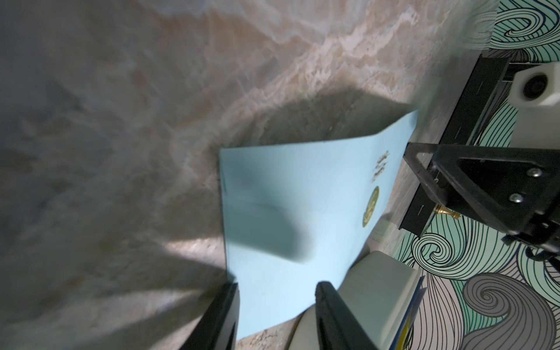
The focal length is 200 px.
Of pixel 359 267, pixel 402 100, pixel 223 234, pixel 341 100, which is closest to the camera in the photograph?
pixel 223 234

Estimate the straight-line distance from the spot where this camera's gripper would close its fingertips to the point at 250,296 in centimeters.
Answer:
2.4

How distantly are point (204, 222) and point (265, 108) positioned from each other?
45 millimetres

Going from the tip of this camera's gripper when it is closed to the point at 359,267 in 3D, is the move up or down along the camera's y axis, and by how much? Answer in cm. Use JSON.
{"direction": "down", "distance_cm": 5.4}

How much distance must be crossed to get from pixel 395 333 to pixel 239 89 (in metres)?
0.21

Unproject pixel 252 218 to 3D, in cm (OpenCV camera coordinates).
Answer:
(-1.1, 1.7, 8.9)

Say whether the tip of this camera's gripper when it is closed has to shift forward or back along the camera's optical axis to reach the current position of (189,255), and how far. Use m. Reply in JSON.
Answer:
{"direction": "back", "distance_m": 0.023}

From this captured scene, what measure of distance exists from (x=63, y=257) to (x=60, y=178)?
19 mm

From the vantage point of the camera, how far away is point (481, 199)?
0.17 metres

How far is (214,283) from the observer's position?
0.287 feet

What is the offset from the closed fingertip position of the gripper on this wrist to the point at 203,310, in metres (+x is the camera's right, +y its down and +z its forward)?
(-0.033, 0.005, -0.007)

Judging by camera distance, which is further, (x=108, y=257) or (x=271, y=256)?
(x=271, y=256)

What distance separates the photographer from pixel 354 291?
20.1cm

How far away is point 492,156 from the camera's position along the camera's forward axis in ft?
0.54

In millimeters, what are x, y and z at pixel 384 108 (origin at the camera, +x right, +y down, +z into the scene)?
(82, -50, 149)

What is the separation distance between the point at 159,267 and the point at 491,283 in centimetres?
82.9

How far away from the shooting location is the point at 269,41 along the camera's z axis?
6.4 cm

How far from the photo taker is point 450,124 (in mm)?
393

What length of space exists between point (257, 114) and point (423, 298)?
2.739 feet

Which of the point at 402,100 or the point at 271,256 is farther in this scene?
the point at 402,100

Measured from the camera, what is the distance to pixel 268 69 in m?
0.07

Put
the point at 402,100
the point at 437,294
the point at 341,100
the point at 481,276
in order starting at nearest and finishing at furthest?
1. the point at 341,100
2. the point at 402,100
3. the point at 481,276
4. the point at 437,294

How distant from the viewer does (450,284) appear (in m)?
0.59

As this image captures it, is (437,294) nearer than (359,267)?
No

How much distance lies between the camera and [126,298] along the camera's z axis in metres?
0.06

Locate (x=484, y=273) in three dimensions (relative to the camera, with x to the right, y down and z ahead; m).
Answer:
(0.585, 0.248, 0.548)

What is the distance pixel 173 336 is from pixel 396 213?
380mm
